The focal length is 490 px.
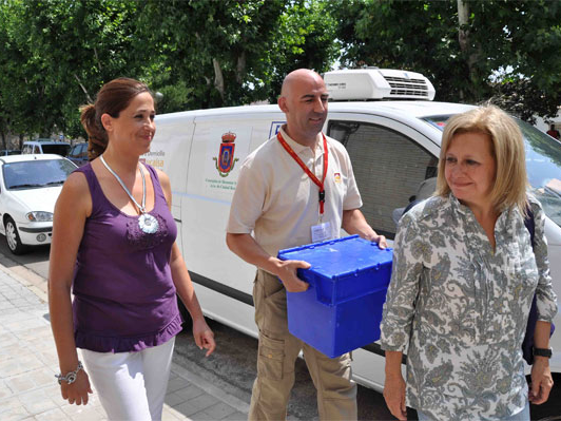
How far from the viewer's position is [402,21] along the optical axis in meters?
9.97

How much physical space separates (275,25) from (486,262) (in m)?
11.6

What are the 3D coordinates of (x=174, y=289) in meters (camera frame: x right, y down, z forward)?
(-0.46, 0.35, 2.13)

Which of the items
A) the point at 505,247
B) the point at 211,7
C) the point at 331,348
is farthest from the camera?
the point at 211,7

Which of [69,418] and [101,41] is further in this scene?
[101,41]

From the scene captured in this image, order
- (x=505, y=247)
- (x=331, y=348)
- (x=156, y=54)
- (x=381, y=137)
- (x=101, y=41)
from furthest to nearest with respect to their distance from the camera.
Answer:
(x=101, y=41), (x=156, y=54), (x=381, y=137), (x=331, y=348), (x=505, y=247)

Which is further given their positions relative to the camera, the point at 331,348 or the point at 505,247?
the point at 331,348

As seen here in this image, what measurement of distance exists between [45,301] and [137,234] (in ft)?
14.7

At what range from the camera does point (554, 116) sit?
21.8 meters

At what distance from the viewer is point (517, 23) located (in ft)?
27.7

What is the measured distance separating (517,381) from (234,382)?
2.63 metres

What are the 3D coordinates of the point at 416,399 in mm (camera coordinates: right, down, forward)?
(478, 665, 1706)

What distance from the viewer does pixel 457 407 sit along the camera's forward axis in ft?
5.35

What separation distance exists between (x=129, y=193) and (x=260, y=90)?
41.6 feet

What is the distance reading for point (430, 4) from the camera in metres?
9.81

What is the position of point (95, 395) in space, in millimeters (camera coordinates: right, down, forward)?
(-1319, 1316, 3471)

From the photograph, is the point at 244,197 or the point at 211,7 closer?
the point at 244,197

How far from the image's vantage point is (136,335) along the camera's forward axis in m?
1.95

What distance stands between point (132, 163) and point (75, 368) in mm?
843

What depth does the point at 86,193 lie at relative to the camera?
1.83m

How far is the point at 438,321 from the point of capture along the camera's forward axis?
163 cm

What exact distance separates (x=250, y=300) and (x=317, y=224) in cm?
146

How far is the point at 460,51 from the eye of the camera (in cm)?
937
